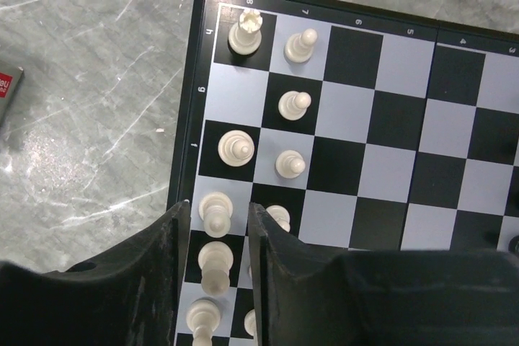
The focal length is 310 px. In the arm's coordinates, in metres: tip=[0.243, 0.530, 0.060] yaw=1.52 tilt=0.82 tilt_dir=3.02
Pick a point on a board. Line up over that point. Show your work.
Board: pixel (410, 135)
Spot straight below the gripper: (217, 202)
Gap right in the image ~ 0.115 m
Gap up in the image ~ 0.038 m
Image right, in the arm's axes = (cos(yaw), sin(yaw)) = (cos(1.52), sin(1.52)) = (0.051, 0.999)
Image up, in the arm's axes = (-sin(yaw), cos(yaw)) = (-0.999, 0.051)
Move = gap right * image right + gap up * image up = 0.115 * (0.051, 0.999) + 0.038 * (-0.999, 0.051) = (-0.032, 0.117) m
Target = tip + move = (0.243, 0.530) + (-0.032, 0.117) = (0.211, 0.647) m
Distance to move = sqrt((-0.032)**2 + 0.117**2) = 0.121 m
Lined up to begin with (within 0.02 m)? 0.121 >= 0.02, so no
